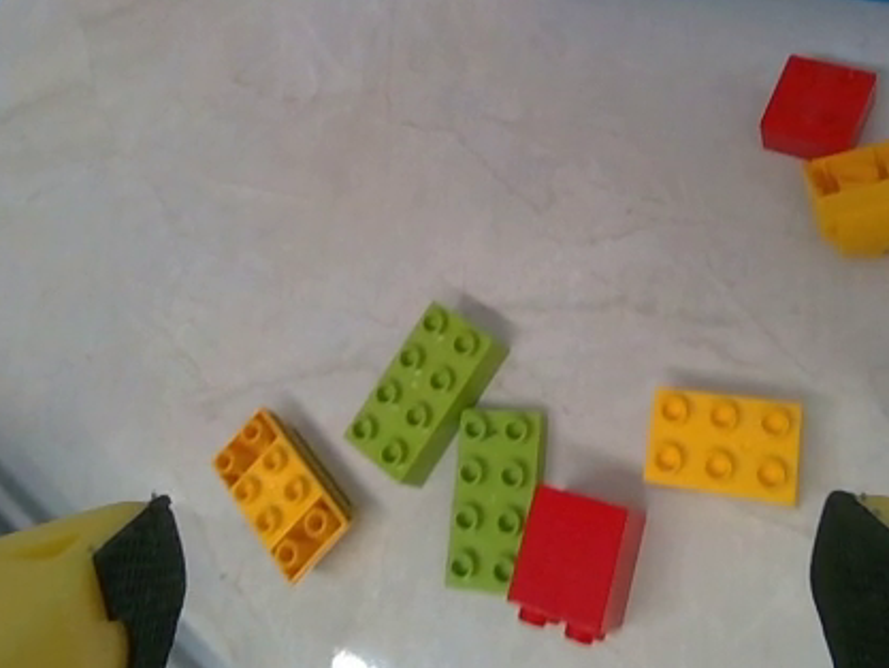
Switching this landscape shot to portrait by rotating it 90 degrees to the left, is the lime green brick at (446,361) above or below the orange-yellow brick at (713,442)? below
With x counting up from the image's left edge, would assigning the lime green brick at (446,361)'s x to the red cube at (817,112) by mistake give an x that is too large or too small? too small
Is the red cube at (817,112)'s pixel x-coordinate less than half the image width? no
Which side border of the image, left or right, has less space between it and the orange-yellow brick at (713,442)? right
